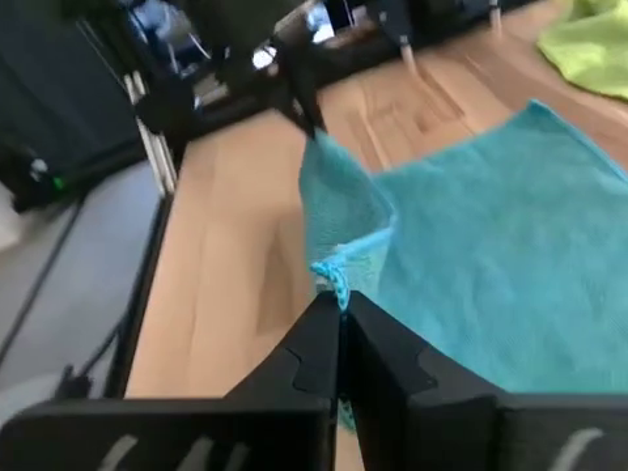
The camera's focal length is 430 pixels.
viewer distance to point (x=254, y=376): 6.4 cm
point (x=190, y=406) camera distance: 3.5 cm
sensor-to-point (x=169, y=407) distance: 3.4 cm
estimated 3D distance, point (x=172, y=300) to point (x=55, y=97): 203.1 cm
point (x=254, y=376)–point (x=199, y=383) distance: 24.1 cm
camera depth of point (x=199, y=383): 28.1 cm
